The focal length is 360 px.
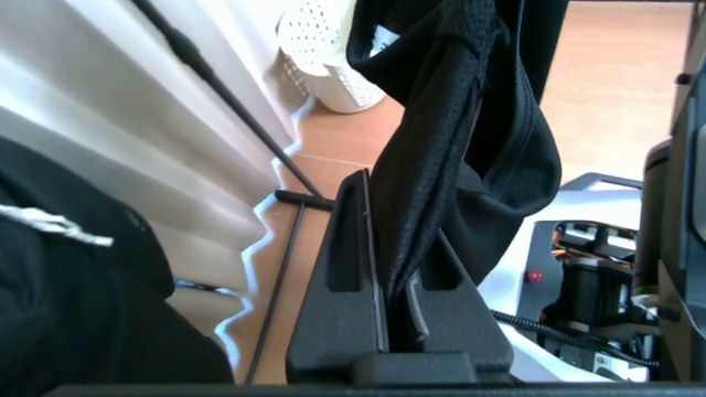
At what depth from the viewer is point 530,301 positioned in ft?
2.750

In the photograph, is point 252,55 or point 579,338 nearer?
point 579,338

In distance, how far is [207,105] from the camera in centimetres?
89.0

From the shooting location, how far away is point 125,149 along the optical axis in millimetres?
686

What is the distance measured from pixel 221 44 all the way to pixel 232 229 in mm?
511

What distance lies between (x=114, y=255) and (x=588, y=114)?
133.5 centimetres

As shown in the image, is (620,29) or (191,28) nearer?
(191,28)

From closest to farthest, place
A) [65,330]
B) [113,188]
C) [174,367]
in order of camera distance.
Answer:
1. [65,330]
2. [174,367]
3. [113,188]

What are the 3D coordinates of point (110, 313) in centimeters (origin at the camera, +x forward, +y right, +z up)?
(41.5, -28.1, -13.8)

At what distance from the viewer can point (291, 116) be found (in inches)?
52.00

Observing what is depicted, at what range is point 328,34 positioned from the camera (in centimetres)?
135.2

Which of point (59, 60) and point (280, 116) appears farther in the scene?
point (280, 116)

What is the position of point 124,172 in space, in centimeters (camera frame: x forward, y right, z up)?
(68.7, -43.7, 4.6)

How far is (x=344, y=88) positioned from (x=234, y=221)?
1.818 ft

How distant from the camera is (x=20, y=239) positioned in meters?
0.355

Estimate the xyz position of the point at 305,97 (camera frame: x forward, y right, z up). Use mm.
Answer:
(1385, -175, 382)

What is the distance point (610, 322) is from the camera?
77.1 cm

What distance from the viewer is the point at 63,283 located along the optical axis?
0.387 m

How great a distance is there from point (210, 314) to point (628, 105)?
145.0cm

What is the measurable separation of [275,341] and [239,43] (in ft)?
2.972

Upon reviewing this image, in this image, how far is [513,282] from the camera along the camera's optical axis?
33.47 inches

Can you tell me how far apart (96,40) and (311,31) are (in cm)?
77.2

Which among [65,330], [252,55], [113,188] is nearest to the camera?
[65,330]
